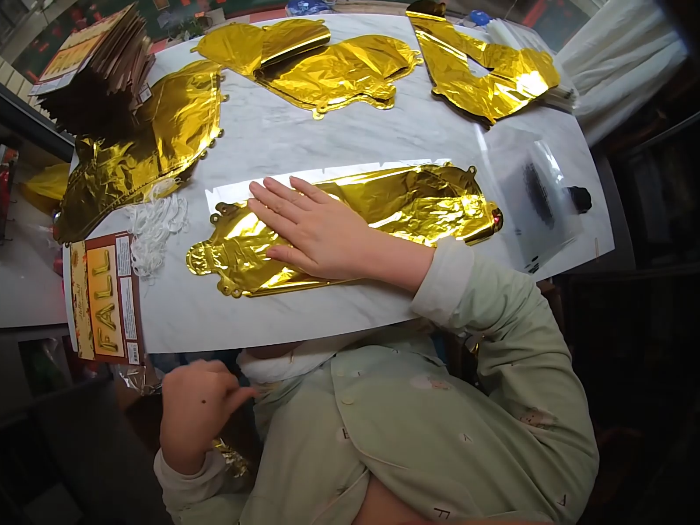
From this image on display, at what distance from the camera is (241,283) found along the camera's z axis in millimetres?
319

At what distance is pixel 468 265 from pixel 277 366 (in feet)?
1.130

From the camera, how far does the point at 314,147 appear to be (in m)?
0.348

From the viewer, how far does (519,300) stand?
0.917 ft

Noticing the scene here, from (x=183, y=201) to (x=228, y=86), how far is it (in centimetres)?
21.3

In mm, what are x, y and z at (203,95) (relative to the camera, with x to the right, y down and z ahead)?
(-236, -277, 332)

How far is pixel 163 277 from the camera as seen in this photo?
307 mm

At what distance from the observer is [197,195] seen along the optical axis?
0.321 meters

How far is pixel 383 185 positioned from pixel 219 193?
0.729 ft

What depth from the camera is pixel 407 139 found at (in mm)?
368

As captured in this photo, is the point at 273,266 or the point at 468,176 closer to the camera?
the point at 273,266

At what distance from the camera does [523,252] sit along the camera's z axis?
0.383m

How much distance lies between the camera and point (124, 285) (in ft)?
0.928

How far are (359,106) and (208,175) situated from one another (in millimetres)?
247

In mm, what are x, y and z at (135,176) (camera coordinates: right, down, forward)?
(-337, -135, 310)

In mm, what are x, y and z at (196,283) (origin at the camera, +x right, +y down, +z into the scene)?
(-201, 29, 312)

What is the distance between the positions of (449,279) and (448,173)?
17.5cm

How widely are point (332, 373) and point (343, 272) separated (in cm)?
16.6

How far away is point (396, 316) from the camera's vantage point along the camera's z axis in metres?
0.341
